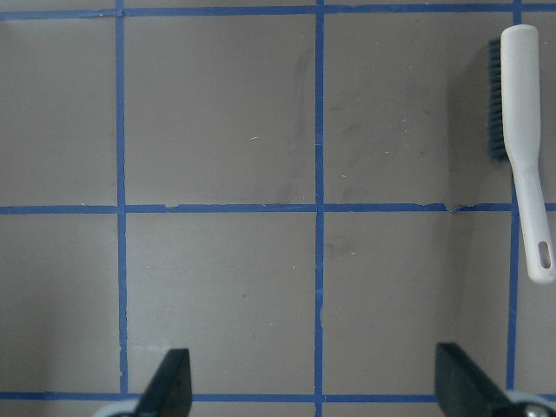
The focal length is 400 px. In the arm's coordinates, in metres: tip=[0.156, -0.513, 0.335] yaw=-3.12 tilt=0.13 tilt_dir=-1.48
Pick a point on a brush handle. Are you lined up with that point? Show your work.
Brush handle: at (519, 39)
Where the gripper would land: (294, 262)
Gap right in the picture ≈ 0.243 m
Gap up in the picture ≈ 0.241 m
Picture right, in the arm's axes = (cos(yaw), sin(yaw)) = (cos(-3.12), sin(-3.12)) = (-1.000, -0.022)
Picture up, in the arm's axes = (-sin(yaw), cos(yaw)) = (0.022, -1.000)
Move = gap right × picture right + gap up × picture up = 0.243 × (-1.000, -0.022) + 0.241 × (0.022, -1.000) = (-0.238, -0.246) m
New position = tip + move = (0.156, -0.513) + (-0.238, -0.246) = (-0.082, -0.759) m
Length of the move = √((-0.238)² + (-0.246)²) = 0.342 m
Lined up (within 0.02 m)? 0.342 ≥ 0.02, so no
